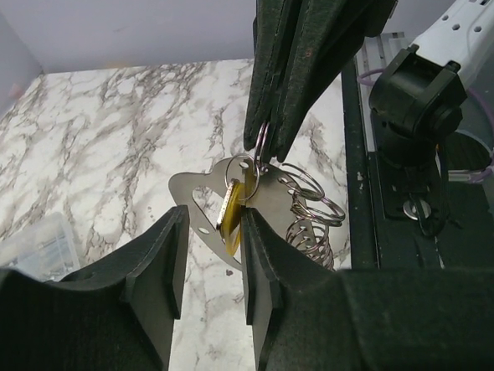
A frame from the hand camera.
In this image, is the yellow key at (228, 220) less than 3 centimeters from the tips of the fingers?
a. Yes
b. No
a
